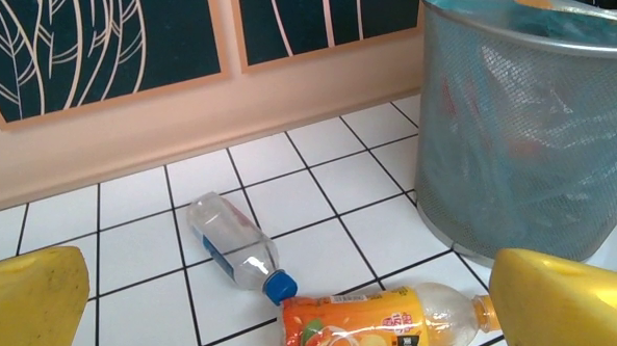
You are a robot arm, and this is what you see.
- Suppose the planner flips the frame vertically. Which side, left or right, holds the bin at pixel (513,137)?
- right
- Which side of the plastic bottles at pixel (232,243) is its far side from the gripper, left or right, as the camera sees it?
- left
